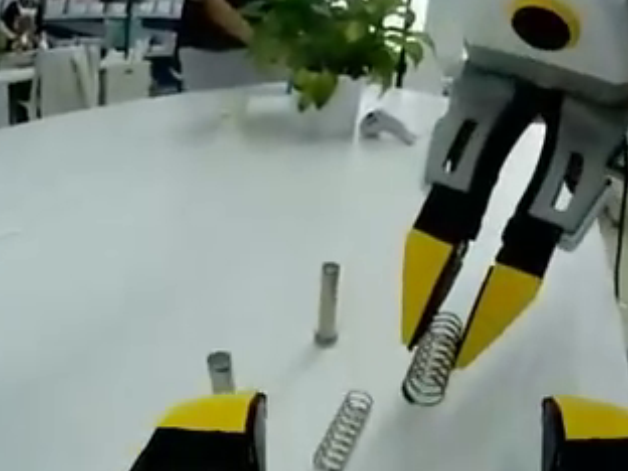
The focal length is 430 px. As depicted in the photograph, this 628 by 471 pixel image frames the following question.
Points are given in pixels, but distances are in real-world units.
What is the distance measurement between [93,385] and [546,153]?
0.908ft

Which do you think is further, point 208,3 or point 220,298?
point 208,3

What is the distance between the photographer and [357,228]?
0.450 meters

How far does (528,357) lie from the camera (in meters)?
0.262

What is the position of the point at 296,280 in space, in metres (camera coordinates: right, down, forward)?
(-0.015, 0.037, 0.352)

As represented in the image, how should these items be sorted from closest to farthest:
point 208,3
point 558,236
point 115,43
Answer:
point 558,236 → point 208,3 → point 115,43

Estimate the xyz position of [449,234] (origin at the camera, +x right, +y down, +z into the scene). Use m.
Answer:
(0.054, 0.000, 0.165)

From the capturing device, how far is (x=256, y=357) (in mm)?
266

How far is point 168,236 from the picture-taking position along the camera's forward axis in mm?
410

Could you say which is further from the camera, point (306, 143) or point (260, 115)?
point (260, 115)

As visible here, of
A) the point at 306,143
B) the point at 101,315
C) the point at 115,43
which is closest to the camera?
the point at 101,315

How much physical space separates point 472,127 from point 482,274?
0.229 meters

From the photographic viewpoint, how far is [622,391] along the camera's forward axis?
0.218 meters

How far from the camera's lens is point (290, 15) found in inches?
28.48

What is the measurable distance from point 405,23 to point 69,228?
728 millimetres

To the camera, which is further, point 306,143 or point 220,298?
point 306,143

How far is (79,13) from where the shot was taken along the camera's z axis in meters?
3.629

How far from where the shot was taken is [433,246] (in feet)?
0.544

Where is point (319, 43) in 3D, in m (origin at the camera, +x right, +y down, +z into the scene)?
(-0.003, -0.350, 0.727)

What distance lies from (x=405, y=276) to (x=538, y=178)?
0.068 meters

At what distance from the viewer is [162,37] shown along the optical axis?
13.905 ft

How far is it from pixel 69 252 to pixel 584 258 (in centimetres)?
53.1

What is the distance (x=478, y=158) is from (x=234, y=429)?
5.46 inches
